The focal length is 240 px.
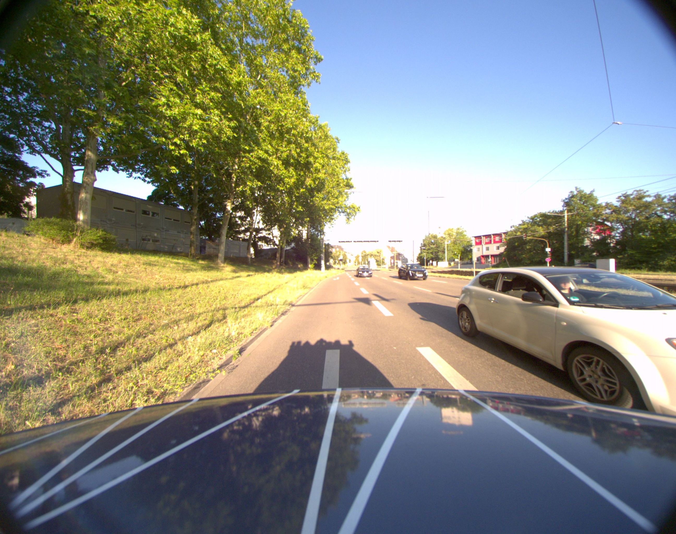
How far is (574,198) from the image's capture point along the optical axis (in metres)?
42.9

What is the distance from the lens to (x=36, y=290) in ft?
18.7

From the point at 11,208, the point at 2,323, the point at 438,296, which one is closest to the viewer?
the point at 2,323

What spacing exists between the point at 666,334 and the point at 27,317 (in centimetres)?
960

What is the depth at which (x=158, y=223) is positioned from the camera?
88.9 feet

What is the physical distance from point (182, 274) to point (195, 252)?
16085mm

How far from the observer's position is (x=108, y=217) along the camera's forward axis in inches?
895

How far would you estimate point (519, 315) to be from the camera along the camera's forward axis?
11.4 ft

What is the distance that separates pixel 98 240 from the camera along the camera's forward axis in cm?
1097

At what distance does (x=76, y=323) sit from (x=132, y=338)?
1.17 meters

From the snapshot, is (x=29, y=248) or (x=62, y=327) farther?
(x=29, y=248)

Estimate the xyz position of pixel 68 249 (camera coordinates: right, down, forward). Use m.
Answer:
(-11.43, -0.86, 10.03)

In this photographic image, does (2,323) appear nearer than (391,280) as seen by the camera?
Yes

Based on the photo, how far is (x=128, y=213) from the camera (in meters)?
24.3

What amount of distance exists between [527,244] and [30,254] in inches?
2564

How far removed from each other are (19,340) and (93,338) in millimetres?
862

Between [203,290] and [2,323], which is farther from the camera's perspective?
[203,290]

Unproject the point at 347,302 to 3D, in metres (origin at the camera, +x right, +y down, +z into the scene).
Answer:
(0.39, 1.51, 10.82)

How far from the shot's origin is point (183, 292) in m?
9.55

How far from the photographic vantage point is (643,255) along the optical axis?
32.1m

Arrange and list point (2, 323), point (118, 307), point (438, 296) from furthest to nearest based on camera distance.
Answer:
point (438, 296), point (118, 307), point (2, 323)

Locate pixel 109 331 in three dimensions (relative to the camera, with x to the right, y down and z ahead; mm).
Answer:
(-4812, 1290, 4963)

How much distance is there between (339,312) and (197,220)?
102 feet
